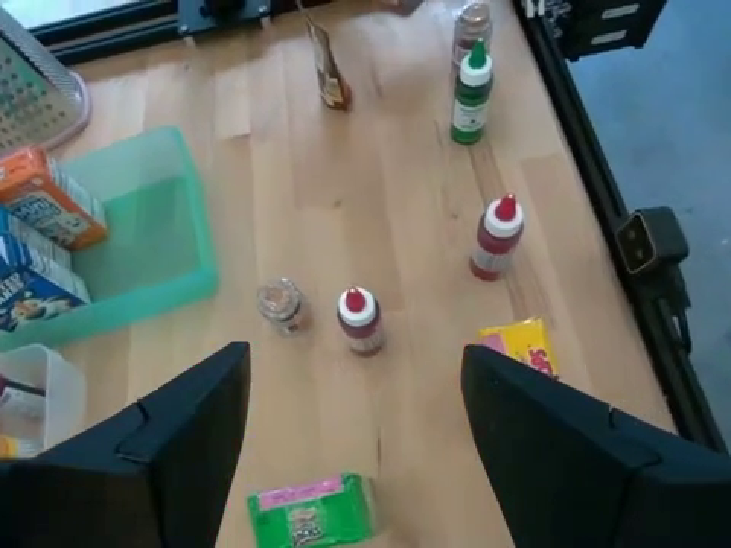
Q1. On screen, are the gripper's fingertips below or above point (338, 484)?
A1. In the shot, the gripper's fingertips are above point (338, 484).

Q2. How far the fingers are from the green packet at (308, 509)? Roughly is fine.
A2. I estimate 0.22 metres.

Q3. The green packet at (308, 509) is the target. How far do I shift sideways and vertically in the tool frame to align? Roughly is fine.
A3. It's 0.01 metres left and 0.18 metres down in the gripper's frame.

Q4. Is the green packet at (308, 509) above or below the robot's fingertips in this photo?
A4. The green packet at (308, 509) appears below the robot's fingertips in the photo.

